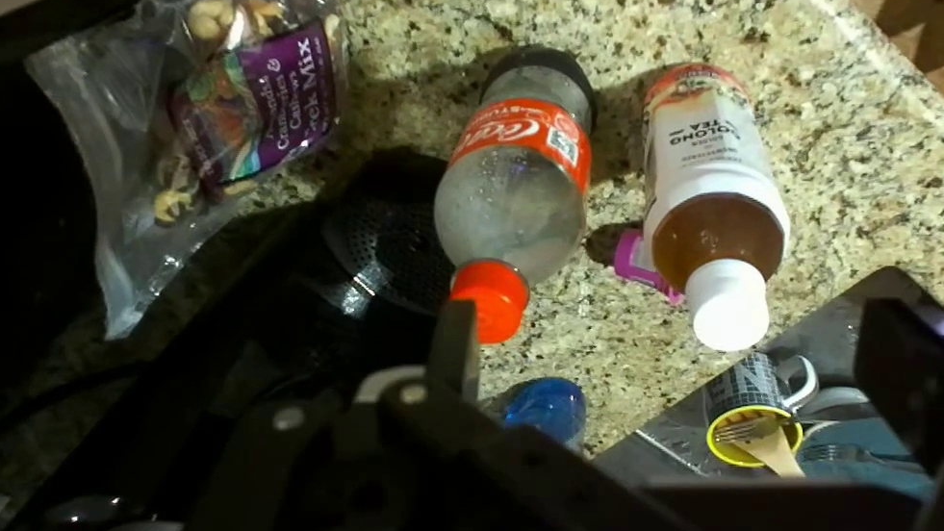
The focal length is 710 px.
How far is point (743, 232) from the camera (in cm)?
30.1
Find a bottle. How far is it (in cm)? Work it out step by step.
Pixel: (518, 189)
Endpoints: (437, 189), (583, 201)
Size in pixels = sqrt((583 - 437)**2 + (201 - 189)**2) = 146 px
Real size ~ 6.6 cm
Distance = focal length * real size / size in pixels = 710 * 6.6 / 146 = 32.1 cm
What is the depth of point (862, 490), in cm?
9.6
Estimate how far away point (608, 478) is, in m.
0.089
